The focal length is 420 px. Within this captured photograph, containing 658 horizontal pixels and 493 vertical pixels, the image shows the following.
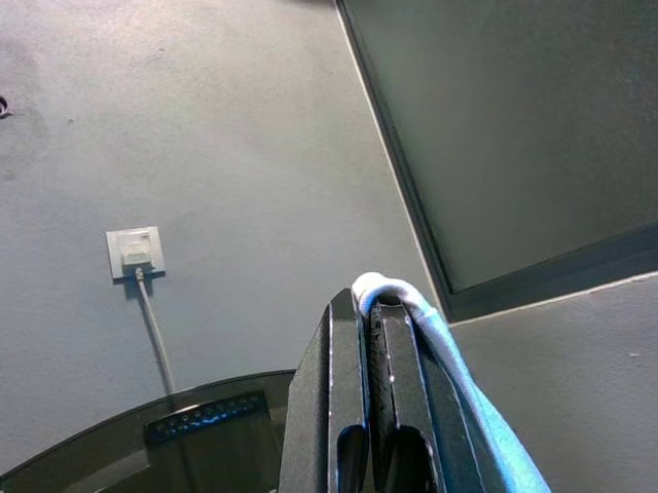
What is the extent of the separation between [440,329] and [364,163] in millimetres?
946

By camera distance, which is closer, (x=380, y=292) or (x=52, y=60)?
(x=380, y=292)

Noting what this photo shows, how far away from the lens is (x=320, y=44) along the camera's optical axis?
1.07 metres

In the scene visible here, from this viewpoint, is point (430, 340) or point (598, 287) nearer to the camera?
point (430, 340)

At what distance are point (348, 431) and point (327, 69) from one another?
1.10 m

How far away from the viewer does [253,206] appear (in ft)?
2.80

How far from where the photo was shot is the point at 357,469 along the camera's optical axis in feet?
0.22

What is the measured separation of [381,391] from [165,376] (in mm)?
692

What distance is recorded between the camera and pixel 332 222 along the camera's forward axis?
3.013ft

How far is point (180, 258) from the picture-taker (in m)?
0.75

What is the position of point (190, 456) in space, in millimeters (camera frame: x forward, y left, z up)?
(506, 171, -257)

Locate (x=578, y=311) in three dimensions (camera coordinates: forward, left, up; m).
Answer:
(0.726, -0.427, -0.116)

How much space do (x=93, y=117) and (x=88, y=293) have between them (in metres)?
0.34

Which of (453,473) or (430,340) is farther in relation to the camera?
(430,340)

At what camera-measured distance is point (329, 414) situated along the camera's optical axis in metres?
0.07

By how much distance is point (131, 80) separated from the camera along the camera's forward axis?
838 millimetres

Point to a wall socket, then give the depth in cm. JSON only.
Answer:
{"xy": [133, 253], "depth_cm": 72.0}

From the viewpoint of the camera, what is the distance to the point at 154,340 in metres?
0.69
